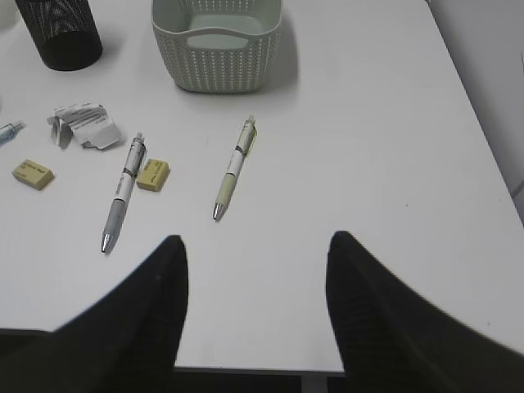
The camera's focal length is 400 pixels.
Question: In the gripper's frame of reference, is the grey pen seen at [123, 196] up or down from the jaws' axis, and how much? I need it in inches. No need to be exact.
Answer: 4 in down

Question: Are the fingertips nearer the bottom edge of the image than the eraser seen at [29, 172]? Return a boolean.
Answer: True

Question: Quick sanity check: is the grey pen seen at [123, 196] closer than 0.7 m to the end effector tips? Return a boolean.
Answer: True

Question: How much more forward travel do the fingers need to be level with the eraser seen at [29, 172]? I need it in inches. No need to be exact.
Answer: Roughly 11 in

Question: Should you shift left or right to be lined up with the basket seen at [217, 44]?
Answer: Left

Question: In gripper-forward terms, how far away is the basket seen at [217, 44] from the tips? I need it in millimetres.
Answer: Roughly 387 mm

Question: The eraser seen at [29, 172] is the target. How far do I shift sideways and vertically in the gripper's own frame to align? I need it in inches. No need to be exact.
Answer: 9 in left, 3 in down

